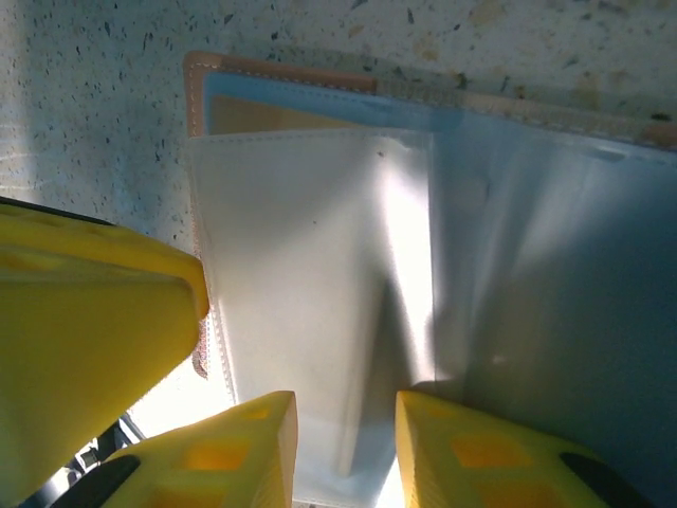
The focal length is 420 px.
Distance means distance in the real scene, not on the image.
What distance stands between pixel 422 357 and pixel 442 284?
0.017 meters

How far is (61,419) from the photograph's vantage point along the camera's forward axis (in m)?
0.064

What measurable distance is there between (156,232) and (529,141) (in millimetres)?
133

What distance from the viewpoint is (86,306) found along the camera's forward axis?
0.219ft

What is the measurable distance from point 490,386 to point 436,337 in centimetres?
1.4

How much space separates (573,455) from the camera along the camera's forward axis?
0.062 meters

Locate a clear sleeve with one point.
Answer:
(307, 275)

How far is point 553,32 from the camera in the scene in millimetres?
60

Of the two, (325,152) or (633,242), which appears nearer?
(633,242)

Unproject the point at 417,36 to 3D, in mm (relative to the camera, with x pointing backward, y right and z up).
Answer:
(-74, 14, 40)

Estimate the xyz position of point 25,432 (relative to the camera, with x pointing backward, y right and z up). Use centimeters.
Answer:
(-6.0, -4.6, -2.5)

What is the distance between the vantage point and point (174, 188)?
0.138 meters

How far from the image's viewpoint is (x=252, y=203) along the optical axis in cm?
10.1

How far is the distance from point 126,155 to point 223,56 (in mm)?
70

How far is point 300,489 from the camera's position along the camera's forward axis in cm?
12.5

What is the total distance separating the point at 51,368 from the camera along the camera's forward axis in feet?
0.205

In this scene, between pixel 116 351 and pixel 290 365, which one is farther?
pixel 290 365

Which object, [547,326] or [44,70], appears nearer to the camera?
[547,326]
